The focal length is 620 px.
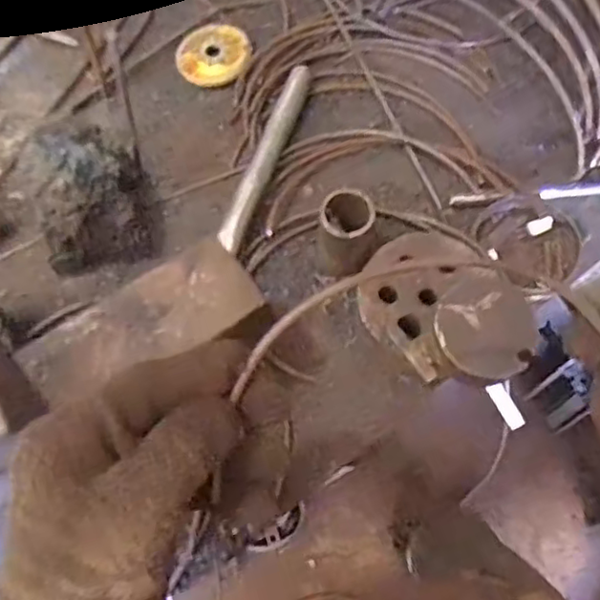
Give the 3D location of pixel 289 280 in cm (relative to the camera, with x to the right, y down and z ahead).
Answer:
(-0.9, -1.7, 53.5)

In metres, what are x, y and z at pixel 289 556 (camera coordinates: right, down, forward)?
(-0.022, 0.506, 1.226)

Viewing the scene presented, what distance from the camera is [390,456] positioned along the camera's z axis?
128.2cm

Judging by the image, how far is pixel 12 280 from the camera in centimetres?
52.5

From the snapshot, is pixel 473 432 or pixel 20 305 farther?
pixel 473 432

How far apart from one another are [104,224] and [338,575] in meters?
0.986

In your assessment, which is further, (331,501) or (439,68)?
(331,501)

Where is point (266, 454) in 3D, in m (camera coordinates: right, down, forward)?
(-0.026, 0.116, 0.468)

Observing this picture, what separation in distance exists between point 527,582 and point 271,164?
1030 mm

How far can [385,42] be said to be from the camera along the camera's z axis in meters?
0.605

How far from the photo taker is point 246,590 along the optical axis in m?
1.190

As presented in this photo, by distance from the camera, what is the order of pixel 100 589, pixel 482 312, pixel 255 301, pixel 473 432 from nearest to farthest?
pixel 100 589
pixel 255 301
pixel 482 312
pixel 473 432

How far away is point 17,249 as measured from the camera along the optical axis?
0.533 m

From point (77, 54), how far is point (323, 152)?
0.893ft

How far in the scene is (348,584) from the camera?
122.8cm

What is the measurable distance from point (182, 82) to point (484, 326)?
0.371 metres

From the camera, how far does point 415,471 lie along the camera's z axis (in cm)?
127.2

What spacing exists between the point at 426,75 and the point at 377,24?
71mm

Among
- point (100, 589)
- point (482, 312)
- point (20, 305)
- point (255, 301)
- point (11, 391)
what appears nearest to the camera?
point (100, 589)

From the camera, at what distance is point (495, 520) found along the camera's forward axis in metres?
1.219

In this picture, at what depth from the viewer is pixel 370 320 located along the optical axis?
473 millimetres

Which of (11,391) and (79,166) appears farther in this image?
(79,166)

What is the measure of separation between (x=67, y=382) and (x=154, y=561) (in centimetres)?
15.2
